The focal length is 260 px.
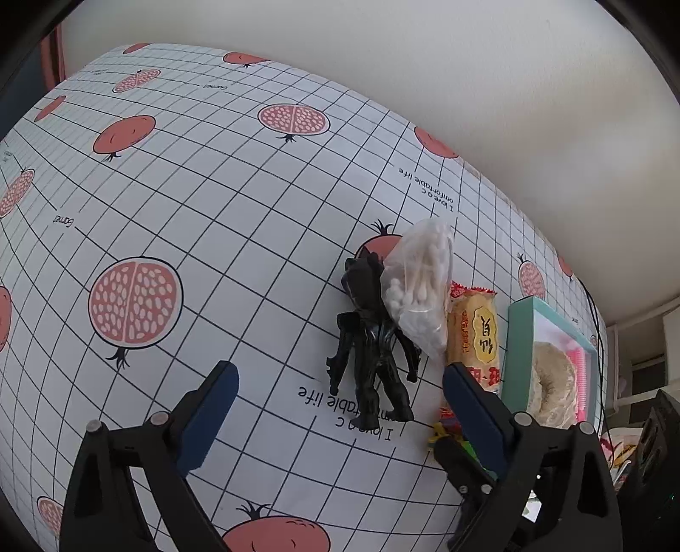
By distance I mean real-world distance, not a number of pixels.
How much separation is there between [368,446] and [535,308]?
0.209m

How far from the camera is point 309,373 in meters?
0.145

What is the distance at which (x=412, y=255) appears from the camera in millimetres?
132

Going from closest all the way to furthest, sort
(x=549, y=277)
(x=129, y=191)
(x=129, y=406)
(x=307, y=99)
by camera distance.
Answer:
(x=129, y=406)
(x=129, y=191)
(x=307, y=99)
(x=549, y=277)

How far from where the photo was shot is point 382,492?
13.1cm

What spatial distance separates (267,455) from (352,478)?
0.054m

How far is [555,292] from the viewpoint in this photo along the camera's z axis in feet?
0.893

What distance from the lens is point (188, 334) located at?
12.9 cm

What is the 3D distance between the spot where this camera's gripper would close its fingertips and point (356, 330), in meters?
0.019

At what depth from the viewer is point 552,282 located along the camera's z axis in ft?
0.903

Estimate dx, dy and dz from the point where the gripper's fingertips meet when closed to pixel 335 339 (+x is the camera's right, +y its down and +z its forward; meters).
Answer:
(-0.002, -0.006, 0.026)

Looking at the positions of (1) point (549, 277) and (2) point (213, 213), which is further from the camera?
(1) point (549, 277)

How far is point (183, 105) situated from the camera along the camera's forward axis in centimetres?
17.9

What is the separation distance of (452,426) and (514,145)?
0.375 metres

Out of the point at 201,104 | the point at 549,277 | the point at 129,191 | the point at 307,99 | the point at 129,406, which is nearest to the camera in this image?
the point at 129,406

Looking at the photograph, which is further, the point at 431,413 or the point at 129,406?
the point at 431,413

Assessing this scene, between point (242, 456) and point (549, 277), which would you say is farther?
point (549, 277)

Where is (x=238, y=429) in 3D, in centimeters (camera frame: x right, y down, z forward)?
(-5.5, 7.6, 12.2)

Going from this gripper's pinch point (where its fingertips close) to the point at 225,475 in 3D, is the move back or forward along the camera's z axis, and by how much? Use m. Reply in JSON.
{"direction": "back", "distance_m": 0.021}

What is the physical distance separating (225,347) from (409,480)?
14.9 centimetres

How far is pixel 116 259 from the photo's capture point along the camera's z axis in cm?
12.4

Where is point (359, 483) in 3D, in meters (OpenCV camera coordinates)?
(0.013, 0.119, 0.130)

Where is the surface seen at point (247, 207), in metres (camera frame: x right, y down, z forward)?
(-0.064, -0.058, 0.166)

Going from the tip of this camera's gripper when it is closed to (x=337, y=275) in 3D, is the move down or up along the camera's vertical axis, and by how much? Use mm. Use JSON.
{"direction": "up", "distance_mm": 45}

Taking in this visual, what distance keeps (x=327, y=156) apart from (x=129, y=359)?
8.46 inches

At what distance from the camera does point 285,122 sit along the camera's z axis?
0.680 ft

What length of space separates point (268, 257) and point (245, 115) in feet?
0.518
